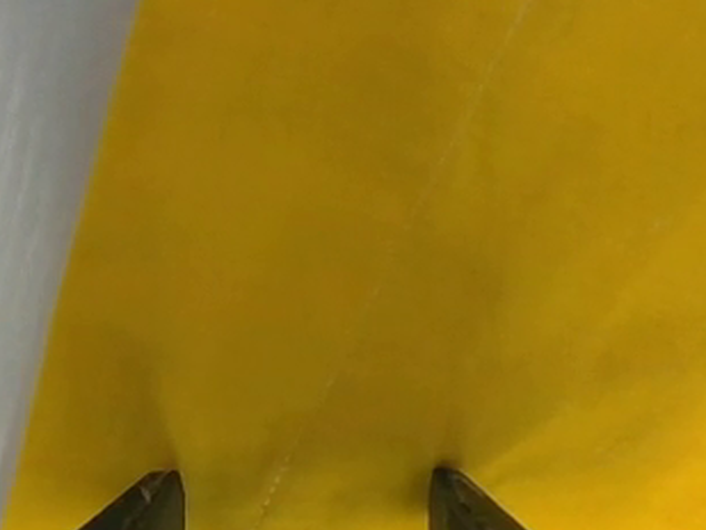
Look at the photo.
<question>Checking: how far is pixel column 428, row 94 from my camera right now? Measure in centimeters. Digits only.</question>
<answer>11.6</answer>
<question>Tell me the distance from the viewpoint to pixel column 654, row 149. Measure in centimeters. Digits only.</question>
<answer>11.8</answer>
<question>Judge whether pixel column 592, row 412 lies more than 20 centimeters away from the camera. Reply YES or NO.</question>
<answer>NO.</answer>
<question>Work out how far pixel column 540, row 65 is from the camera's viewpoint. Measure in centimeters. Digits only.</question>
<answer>11.4</answer>
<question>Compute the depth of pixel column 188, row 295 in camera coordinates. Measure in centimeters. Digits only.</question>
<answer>12.6</answer>
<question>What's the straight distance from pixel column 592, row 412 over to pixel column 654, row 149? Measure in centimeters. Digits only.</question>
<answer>4.0</answer>
